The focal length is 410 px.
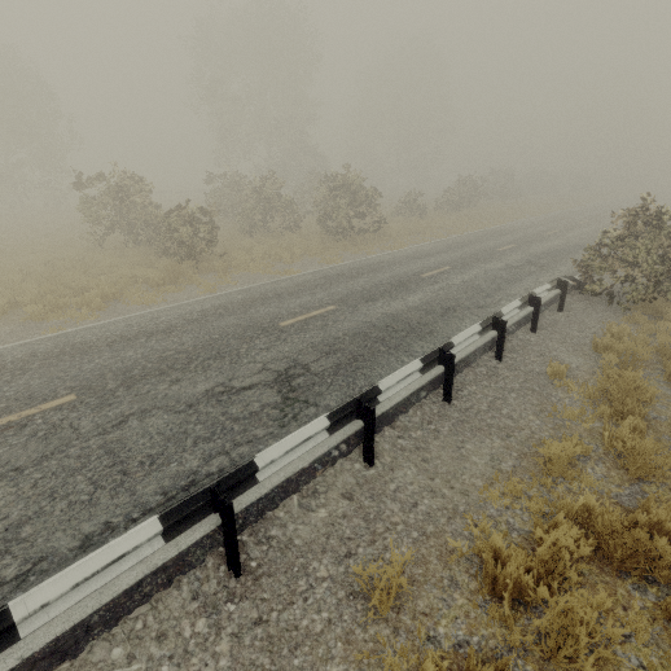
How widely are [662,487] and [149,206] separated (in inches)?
762

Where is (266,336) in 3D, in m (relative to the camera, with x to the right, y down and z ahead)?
(-1.44, -0.01, 8.77)

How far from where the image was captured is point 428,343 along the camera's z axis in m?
8.48

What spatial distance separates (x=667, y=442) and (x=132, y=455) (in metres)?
7.24

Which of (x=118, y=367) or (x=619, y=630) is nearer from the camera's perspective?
(x=619, y=630)

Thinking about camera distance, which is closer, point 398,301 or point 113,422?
point 113,422

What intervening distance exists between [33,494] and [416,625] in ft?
13.9

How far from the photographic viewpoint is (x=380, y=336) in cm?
879

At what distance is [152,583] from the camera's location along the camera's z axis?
393 cm

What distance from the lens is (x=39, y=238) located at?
2142 cm

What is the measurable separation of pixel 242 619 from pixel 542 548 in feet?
8.78

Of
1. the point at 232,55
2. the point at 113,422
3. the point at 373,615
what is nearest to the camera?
the point at 373,615

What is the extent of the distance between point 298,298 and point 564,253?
12.0m

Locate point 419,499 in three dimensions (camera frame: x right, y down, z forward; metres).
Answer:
(0.98, 1.89, 4.91)

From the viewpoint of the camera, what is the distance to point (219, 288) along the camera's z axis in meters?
13.3

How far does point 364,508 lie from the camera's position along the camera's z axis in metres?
4.81

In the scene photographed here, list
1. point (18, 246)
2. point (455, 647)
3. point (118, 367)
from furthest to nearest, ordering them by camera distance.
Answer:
point (18, 246) > point (118, 367) > point (455, 647)

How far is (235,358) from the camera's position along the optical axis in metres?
7.83

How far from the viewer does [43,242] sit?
744 inches

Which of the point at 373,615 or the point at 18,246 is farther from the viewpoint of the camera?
the point at 18,246

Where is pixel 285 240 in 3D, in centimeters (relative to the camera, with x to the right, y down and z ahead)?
(-244, -475, 2032)

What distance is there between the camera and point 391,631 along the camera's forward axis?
11.8ft
